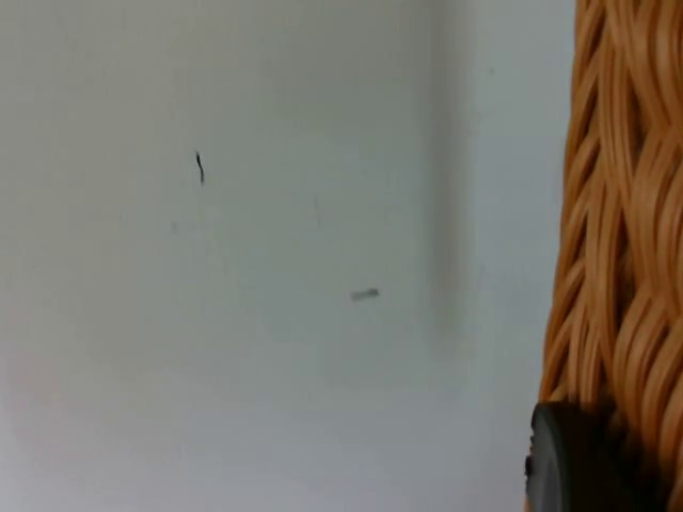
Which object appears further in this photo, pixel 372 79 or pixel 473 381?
pixel 473 381

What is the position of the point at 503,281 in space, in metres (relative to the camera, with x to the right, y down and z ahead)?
(0.084, 0.007, 0.348)

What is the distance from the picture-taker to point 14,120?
9.54 inches

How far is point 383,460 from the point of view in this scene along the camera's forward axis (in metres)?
0.344

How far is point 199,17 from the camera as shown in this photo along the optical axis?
0.259 metres

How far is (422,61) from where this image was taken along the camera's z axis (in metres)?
0.301

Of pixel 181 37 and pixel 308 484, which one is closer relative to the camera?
pixel 181 37

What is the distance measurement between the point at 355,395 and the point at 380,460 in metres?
0.042

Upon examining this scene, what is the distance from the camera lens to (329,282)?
308mm

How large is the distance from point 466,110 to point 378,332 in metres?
0.116

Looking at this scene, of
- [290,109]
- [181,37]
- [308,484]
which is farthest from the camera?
[308,484]

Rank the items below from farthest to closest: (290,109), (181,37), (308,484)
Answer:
1. (308,484)
2. (290,109)
3. (181,37)

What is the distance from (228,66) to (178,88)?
2.2 centimetres

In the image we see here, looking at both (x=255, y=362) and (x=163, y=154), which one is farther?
(x=255, y=362)

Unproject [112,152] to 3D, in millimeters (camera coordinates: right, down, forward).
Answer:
(-91, -45, 258)

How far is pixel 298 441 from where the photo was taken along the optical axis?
32.1 cm

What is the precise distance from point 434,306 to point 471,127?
9.1cm

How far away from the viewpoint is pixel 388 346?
0.329m

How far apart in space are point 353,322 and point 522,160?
120 mm

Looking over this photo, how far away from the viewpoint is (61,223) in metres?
0.257

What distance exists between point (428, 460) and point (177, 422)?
13.9 centimetres

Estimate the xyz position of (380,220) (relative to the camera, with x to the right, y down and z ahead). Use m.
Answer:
(0.017, -0.023, 0.311)

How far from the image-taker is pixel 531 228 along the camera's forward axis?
34.9 centimetres
